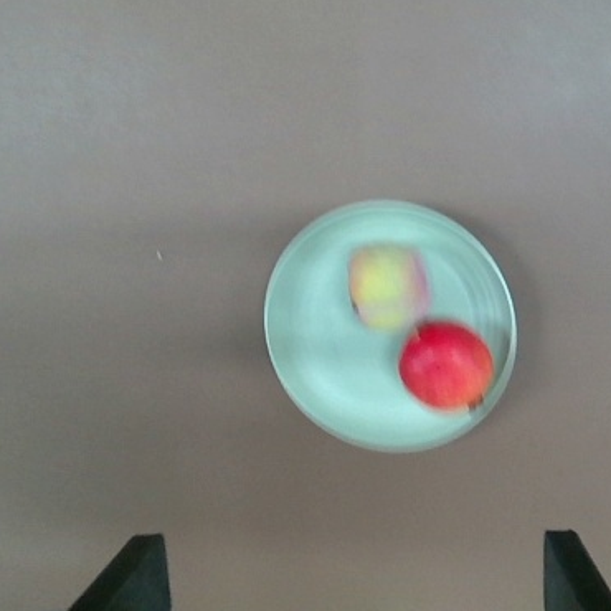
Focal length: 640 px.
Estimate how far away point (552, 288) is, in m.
0.55
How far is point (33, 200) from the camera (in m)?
0.62
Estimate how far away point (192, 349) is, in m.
0.63
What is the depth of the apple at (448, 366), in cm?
52.2
